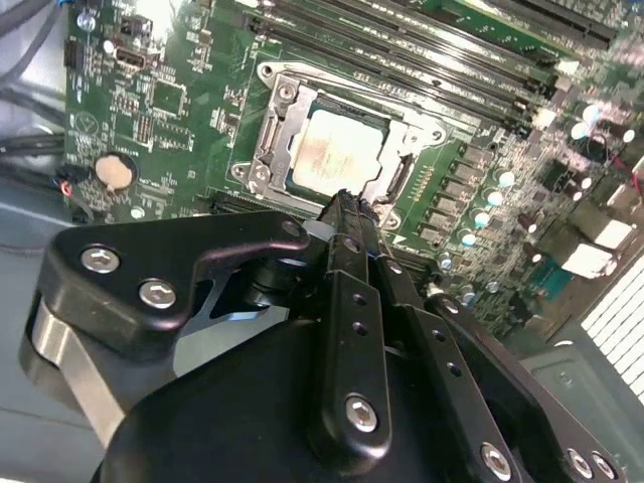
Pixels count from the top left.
- Report the point-to-point distance between pixel [271, 52] and pixel [311, 347]. [cm] A rough figure will do. Leave out the unit.
= 16
- Tell me if pixel [493, 300] is beyond 20 centimetres from the camera. Answer yes or no.
= Yes
- How far away from the viewer does pixel [307, 199] sit in cm? A rough figure will do. Leave out the unit.
= 23
- Checking: how far is pixel [307, 199] from pixel [316, 267] in cm? A rough figure will do. Leave out the unit.
= 12
- How far from the camera would you say pixel [271, 52] is in cm? A rough figure will do. Leave out the unit.
= 19
- depth of pixel [329, 275]
[cm] A rough figure will do. Leave out the unit.
= 10
